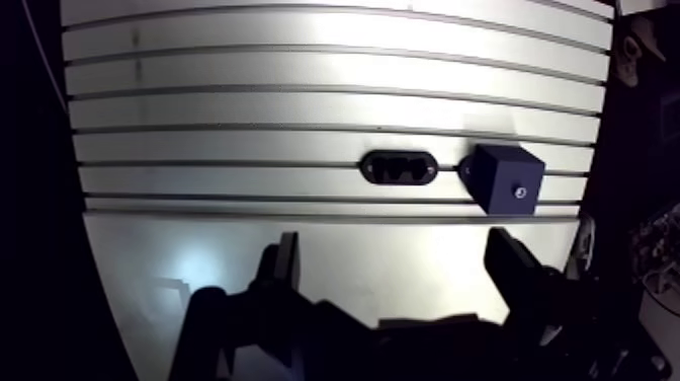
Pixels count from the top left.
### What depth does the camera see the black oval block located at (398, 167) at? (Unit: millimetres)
492 millimetres.

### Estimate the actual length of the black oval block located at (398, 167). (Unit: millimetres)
108 millimetres.

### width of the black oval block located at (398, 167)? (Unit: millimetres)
45 millimetres.

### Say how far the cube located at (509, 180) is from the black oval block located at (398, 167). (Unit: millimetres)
145 millimetres.

